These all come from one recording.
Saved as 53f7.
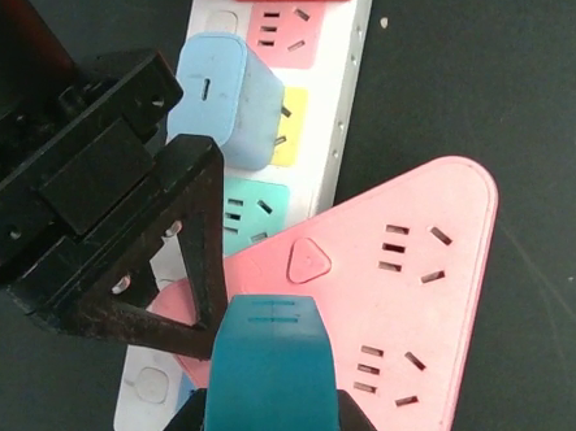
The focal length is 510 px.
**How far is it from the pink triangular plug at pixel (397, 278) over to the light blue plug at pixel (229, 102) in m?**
Around 0.084 meters.

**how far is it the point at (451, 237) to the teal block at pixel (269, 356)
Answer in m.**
Around 0.113 meters.

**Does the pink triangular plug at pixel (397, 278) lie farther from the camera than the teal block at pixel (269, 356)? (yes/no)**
Yes.

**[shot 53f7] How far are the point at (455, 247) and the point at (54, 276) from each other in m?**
Around 0.119 meters.

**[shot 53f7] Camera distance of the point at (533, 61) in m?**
Around 0.220 meters.

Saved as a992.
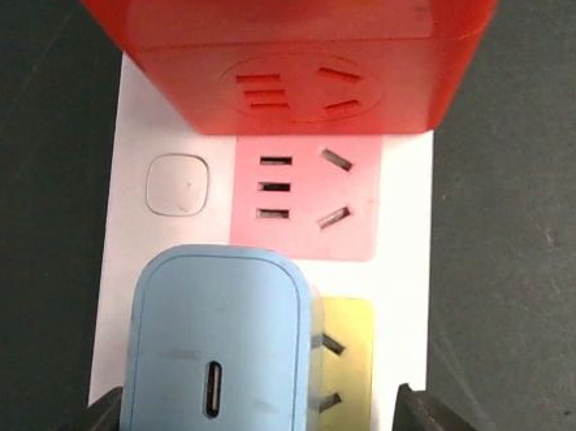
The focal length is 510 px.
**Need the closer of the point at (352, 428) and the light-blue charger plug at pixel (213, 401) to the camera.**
The light-blue charger plug at pixel (213, 401).

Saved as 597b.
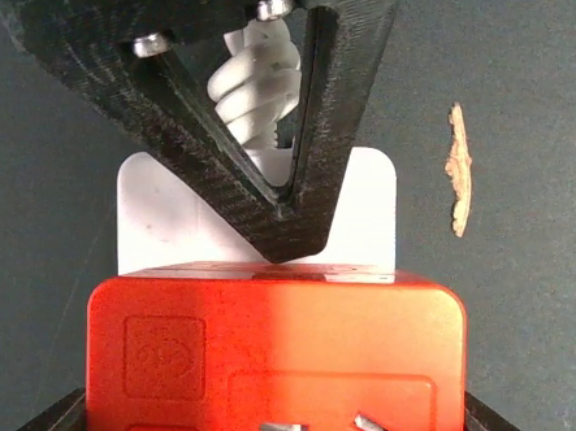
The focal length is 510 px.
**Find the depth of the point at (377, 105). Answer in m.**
Around 0.164 meters.

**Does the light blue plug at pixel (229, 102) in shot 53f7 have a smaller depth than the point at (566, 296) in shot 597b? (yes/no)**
No.

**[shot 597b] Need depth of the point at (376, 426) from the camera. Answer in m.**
Around 0.076 meters.

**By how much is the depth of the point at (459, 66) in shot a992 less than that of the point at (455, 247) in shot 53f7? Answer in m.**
0.079 meters.

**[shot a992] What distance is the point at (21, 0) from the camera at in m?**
Around 0.169 meters.

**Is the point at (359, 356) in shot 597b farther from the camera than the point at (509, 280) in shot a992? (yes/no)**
No.

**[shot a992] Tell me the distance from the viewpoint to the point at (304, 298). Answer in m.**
Around 0.076 meters.

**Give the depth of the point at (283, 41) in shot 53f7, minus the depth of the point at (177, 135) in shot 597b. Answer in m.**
0.128 meters.

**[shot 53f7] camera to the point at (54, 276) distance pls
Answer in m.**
Around 0.117 meters.

